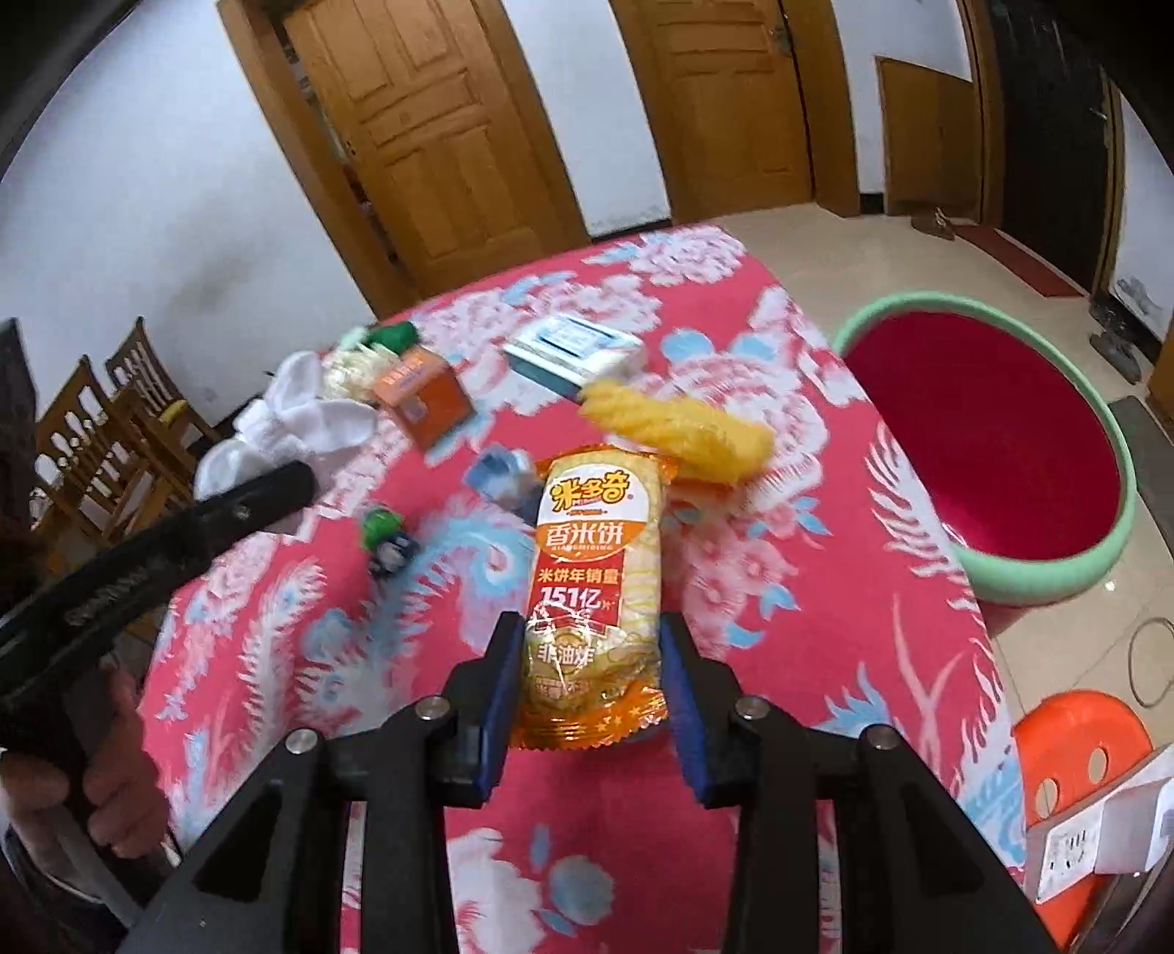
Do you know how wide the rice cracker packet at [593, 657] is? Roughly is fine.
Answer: 3 cm.
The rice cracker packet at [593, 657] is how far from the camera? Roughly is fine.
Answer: 10 cm.
